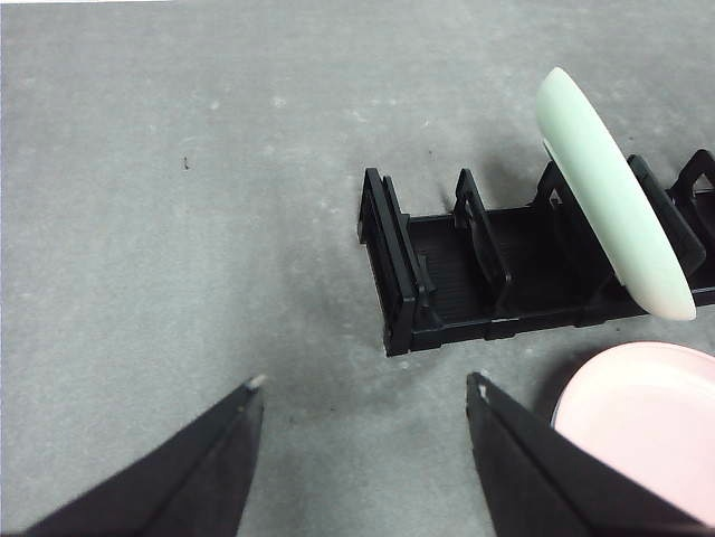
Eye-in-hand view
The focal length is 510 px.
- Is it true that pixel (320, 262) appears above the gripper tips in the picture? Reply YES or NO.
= YES
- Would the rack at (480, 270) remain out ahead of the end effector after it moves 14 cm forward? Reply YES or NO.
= YES
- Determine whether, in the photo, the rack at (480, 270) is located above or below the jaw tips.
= above
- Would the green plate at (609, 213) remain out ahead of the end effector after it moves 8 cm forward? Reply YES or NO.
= YES
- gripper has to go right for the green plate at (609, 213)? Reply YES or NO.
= YES
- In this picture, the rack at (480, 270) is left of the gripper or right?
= right
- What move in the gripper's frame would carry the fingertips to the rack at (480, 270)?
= 9.1 cm right, 7.2 cm down and 27.5 cm forward
